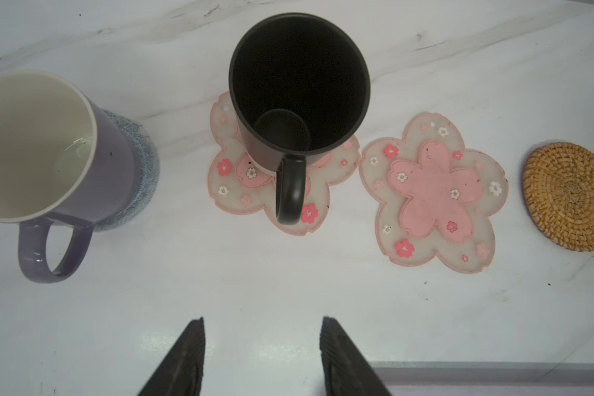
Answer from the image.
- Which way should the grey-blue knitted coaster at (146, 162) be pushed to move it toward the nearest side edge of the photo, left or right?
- left
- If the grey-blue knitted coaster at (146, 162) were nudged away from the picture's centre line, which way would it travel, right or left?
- left
